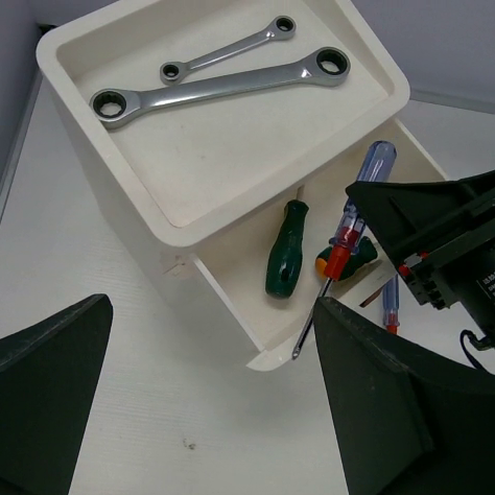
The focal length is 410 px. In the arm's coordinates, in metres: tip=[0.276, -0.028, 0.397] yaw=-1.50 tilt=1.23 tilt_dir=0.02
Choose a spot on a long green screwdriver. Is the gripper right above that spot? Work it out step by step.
Long green screwdriver: pixel (284, 266)
Going straight down, the gripper lands at: (181, 374)
Offset right in the image: about 0.082 m
Offset up in the image: about 0.081 m
Image right, in the arm's axes = (cos(yaw), sin(yaw)) = (cos(-1.50), sin(-1.50)) = (0.071, -0.997)
Image up, in the arm's axes = (-sin(yaw), cos(yaw)) = (0.997, 0.071)
Move = offset right * image right + offset up * image up = 0.082 * (0.071, -0.997) + 0.081 * (0.997, 0.071) = (0.087, -0.076) m
Goal = tip + move = (0.276, -0.028) + (0.087, -0.076) = (0.363, -0.104) m
Length of the move = sqrt(0.087^2 + (-0.076)^2) = 0.116 m
Lined up (within 0.02 m)? 0.116 >= 0.02, so no
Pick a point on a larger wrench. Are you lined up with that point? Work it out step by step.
Larger wrench: pixel (117, 107)
Going straight down, the gripper lands at: (181, 374)
Offset right in the image: about -0.068 m
Offset up in the image: about 0.195 m
Image right, in the arm's axes = (cos(yaw), sin(yaw)) = (cos(-1.50), sin(-1.50)) = (0.071, -0.997)
Image up, in the arm's axes = (-sin(yaw), cos(yaw)) = (0.997, 0.071)
Move = offset right * image right + offset up * image up = -0.068 * (0.071, -0.997) + 0.195 * (0.997, 0.071) = (0.190, 0.082) m
Goal = tip + move = (0.276, -0.028) + (0.190, 0.082) = (0.466, 0.054) m
Length of the move = sqrt(0.190^2 + 0.082^2) = 0.207 m
Lined up (within 0.02 m)? 0.207 >= 0.02, so no
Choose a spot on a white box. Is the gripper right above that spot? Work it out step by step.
White box: pixel (193, 183)
Going straight down, the gripper lands at: (181, 374)
Offset right in the image: about -0.004 m
Offset up in the image: about 0.131 m
Image right, in the arm's axes = (cos(yaw), sin(yaw)) = (cos(-1.50), sin(-1.50)) = (0.071, -0.997)
Image up, in the arm's axes = (-sin(yaw), cos(yaw)) = (0.997, 0.071)
Move = offset right * image right + offset up * image up = -0.004 * (0.071, -0.997) + 0.131 * (0.997, 0.071) = (0.130, 0.013) m
Goal = tip + move = (0.276, -0.028) + (0.130, 0.013) = (0.406, -0.015) m
Length of the move = sqrt(0.130^2 + 0.013^2) = 0.131 m
Lined up (within 0.02 m)? 0.131 >= 0.02, so no
